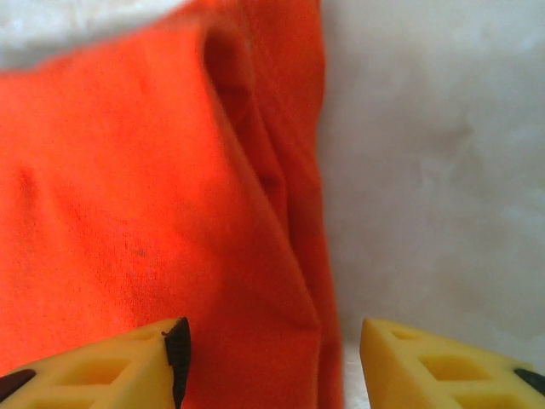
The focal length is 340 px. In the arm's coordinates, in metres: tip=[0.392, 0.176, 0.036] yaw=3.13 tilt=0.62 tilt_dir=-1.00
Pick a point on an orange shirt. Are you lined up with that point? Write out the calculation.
Orange shirt: at (128, 213)
Where the gripper would land if lowered straight down: (279, 331)
Error right in the image ≈ -0.051 m
Error up in the image ≈ 0.034 m
Image right, in the arm's axes = (cos(yaw), sin(yaw)) = (cos(3.13), sin(3.13)) = (-1.000, 0.012)
Image up, in the arm's axes = (-sin(yaw), cos(yaw)) = (-0.012, -1.000)
Move = error right × image right + error up × image up = -0.051 × (-1.000, 0.012) + 0.034 × (-0.012, -1.000) = (0.051, -0.035) m
New position = tip + move = (0.392, 0.176) + (0.051, -0.035) = (0.443, 0.141) m
Distance to move = √(0.051² + (-0.035)²) = 0.062 m
Lined up (within 0.02 m)? 0.062 ≥ 0.02, so no
